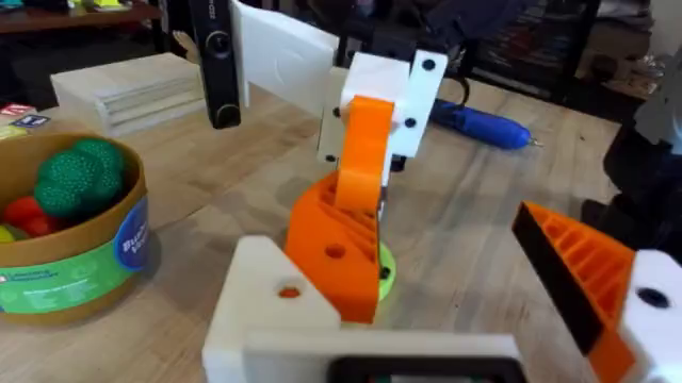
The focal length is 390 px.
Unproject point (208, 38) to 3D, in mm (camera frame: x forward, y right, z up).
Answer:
(291, -97, 117)

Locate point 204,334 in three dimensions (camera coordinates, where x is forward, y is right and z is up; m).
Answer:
(0.312, -0.108, -0.112)

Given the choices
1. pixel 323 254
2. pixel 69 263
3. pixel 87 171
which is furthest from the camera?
pixel 87 171

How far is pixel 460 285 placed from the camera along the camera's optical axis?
15.38 inches

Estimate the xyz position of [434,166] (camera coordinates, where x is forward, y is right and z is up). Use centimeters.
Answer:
(57.4, 14.2, 4.3)

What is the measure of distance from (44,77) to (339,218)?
293.2 cm

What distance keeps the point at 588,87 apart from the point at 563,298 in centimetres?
179.2

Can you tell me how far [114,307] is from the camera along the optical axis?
322 mm

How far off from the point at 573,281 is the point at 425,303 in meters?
0.252

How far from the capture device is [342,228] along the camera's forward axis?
0.160m

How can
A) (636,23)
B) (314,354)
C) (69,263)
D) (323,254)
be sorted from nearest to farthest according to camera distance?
(314,354)
(323,254)
(69,263)
(636,23)

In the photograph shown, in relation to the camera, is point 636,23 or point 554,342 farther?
point 636,23

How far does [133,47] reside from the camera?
2978 millimetres

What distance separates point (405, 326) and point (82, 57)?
3.164m

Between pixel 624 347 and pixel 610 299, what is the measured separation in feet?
0.065

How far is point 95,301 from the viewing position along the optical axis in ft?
0.984

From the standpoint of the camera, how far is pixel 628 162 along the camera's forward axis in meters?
0.382

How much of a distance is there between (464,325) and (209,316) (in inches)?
8.86

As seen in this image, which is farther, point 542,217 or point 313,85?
point 313,85

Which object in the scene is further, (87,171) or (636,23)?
(636,23)

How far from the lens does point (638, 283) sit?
4.36 inches

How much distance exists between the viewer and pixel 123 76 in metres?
0.566

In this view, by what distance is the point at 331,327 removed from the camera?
0.314 feet
